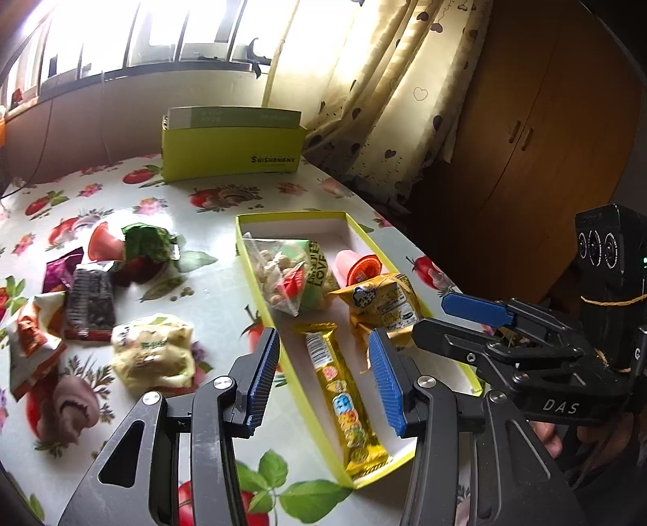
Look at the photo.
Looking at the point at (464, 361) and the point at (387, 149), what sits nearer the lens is the point at (464, 361).
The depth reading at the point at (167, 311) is 19.5 cm.
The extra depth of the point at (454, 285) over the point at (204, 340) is 15.3 cm.
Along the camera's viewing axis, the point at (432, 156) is 84.3 cm out.
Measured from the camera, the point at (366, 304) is 19.8 cm away.
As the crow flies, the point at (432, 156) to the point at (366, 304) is 90.1 cm.
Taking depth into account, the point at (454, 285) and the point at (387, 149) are 65.5 cm apart.
